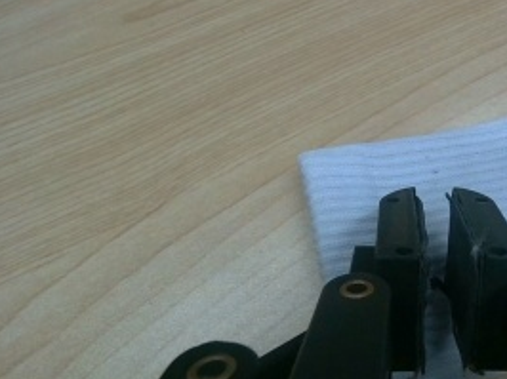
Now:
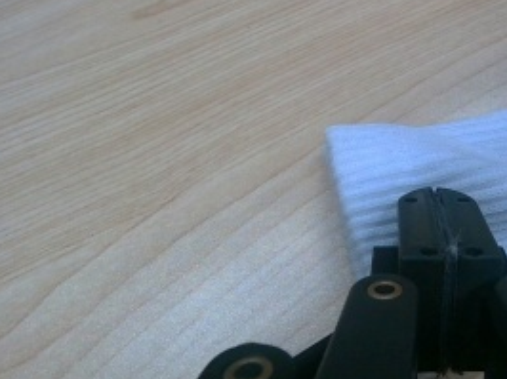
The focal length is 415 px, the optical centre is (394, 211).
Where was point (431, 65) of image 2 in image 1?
[429, 72]
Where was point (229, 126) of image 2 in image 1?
[219, 132]
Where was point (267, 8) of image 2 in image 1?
[262, 12]
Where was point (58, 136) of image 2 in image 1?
[42, 141]
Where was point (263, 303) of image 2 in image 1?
[249, 318]
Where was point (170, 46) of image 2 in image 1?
[161, 50]
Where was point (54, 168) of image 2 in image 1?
[37, 174]
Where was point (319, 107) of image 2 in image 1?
[312, 114]
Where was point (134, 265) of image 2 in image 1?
[116, 277]
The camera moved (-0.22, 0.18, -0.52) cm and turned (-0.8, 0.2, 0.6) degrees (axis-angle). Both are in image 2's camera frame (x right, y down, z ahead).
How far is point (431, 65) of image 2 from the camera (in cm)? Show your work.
In image 1: (429, 72)
Lens distortion: small
Without the rotation = (429, 72) rotated by (0.8, -0.2, -0.6) degrees = (426, 65)
Shift in x = 426 − 431 = -5 px, too small to triangulate
Depth by eye ≈ 15.3 cm
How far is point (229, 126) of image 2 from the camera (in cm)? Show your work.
In image 1: (219, 132)
Lens distortion: small
Without the rotation = (219, 132) rotated by (0.8, -0.2, -0.6) degrees = (216, 128)
Shift in x = 216 − 229 = -13 px
Pixels from centre = 216 − 394 = -178 px
Depth = (focal length × move right − pixels from centre × move ahead) / shift = (415 × (-0.22) − (-178) × (-0.52)) / (-13) = (-91.3 − 92.56) / (-13) = -183.86 / (-13) = 14.1 cm
